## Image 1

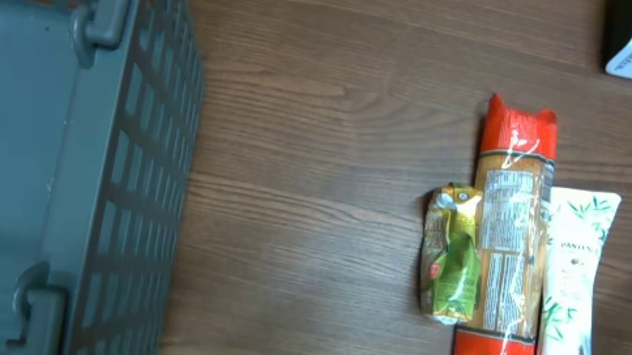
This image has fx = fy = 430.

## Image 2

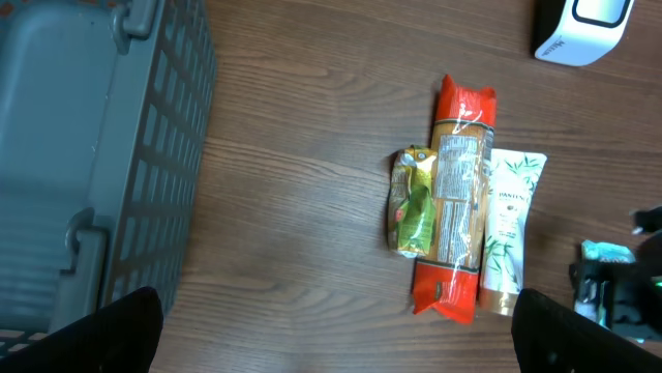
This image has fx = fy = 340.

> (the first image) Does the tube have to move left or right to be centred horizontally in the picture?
left
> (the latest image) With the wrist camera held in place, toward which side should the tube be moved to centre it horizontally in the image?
left
